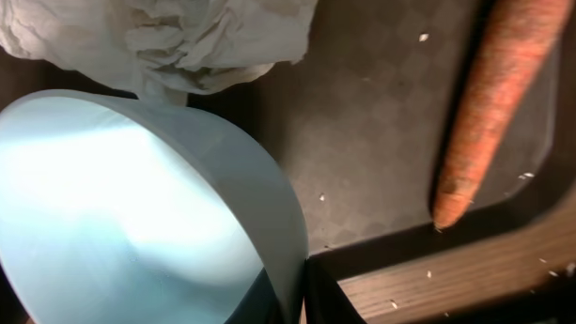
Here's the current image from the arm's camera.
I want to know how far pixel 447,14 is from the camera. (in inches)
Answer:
The camera is 5.5 inches from pixel 447,14.
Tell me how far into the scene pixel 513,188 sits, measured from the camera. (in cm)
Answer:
Close to 17.8 centimetres.
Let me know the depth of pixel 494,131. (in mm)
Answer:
About 141 millimetres from the camera.
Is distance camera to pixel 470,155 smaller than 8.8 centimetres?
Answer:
no
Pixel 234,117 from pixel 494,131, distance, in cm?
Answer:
They're about 12.4 centimetres apart.
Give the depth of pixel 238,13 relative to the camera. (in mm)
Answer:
Roughly 89 millimetres.
